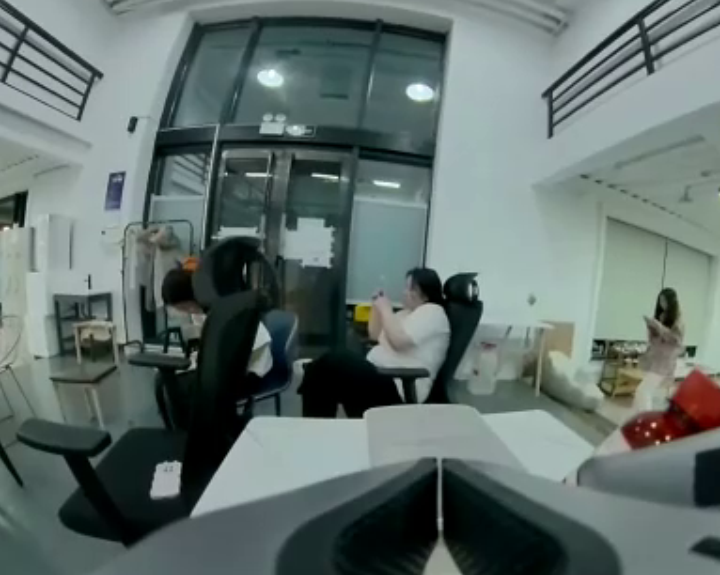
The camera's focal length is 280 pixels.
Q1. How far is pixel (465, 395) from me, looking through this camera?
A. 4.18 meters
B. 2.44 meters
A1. B

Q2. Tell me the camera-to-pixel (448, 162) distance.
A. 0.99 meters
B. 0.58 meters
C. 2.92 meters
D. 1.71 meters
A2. C

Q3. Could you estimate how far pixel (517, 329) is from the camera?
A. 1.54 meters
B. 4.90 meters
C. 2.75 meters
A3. C

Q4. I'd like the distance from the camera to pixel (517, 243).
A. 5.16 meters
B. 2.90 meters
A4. B

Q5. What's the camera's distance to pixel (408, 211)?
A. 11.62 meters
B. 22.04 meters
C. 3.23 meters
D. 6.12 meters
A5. C

